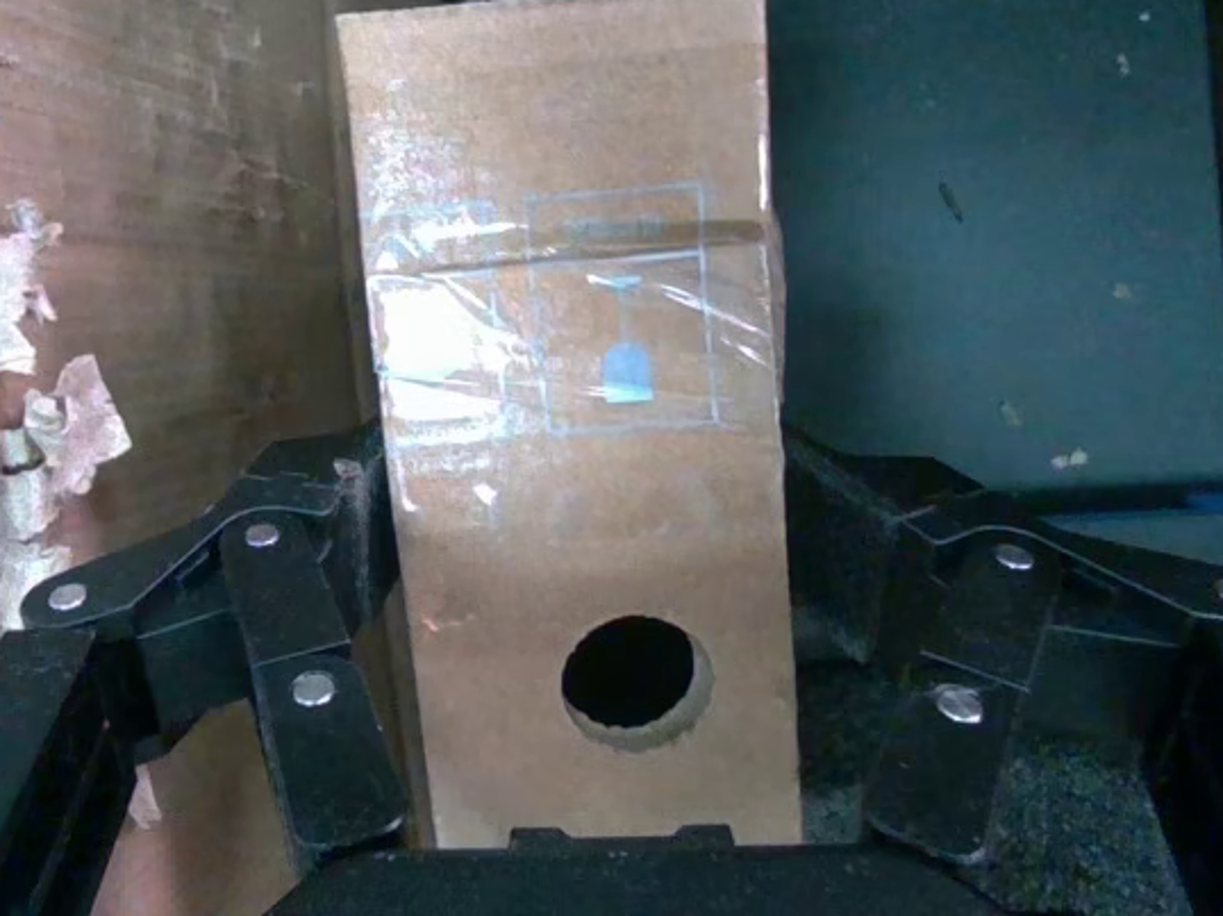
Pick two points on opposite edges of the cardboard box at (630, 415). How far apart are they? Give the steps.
True size ≈ 5.4 cm
Edge pixels: (385, 427), (775, 409)
Size in the image = √((775 - 385)² + (427 - 409)²) = 390 px
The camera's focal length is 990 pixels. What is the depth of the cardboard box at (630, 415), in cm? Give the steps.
Distance = focal length · true size / size in the image = 990 · 5.4 / 390 = 13.7 cm
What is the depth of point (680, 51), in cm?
12.9
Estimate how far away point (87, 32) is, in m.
0.188
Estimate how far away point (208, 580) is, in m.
0.121
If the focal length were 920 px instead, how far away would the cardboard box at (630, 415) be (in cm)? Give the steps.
Distance = focal length · true size / size in the image = 920 · 5.4 / 390 = 12.7 cm
